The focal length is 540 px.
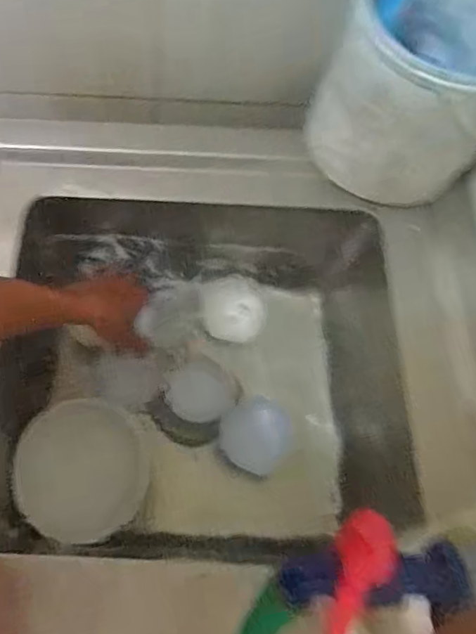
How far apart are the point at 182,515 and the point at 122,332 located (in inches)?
12.84

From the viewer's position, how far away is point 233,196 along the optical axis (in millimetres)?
606

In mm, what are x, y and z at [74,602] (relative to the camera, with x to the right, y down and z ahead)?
(-137, 230, 466)

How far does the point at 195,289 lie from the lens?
2.304 ft

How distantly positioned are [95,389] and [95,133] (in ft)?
1.003

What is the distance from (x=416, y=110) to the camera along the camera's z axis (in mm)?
460

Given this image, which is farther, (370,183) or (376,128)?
(370,183)

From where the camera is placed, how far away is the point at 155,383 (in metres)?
0.673

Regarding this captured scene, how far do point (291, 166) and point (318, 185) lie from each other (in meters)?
0.037

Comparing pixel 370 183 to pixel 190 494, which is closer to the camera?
pixel 370 183

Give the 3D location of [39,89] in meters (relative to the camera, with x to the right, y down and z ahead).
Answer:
(-0.262, -0.301, 0.648)

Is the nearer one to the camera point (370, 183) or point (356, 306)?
point (370, 183)

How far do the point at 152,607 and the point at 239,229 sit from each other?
41.7 cm

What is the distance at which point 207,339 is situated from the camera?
727 mm

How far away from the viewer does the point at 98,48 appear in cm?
59.6

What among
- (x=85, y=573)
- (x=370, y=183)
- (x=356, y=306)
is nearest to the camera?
(x=85, y=573)

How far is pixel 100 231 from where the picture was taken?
658 mm

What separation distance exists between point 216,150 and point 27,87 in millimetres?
277

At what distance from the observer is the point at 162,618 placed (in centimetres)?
46.7

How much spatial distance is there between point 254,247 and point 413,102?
30.0 cm

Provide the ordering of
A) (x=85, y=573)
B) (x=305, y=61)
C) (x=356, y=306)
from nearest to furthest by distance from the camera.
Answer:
(x=85, y=573), (x=305, y=61), (x=356, y=306)

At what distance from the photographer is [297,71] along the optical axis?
645mm

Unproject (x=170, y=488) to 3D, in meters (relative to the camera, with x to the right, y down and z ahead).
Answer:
(-0.100, 0.237, 0.795)
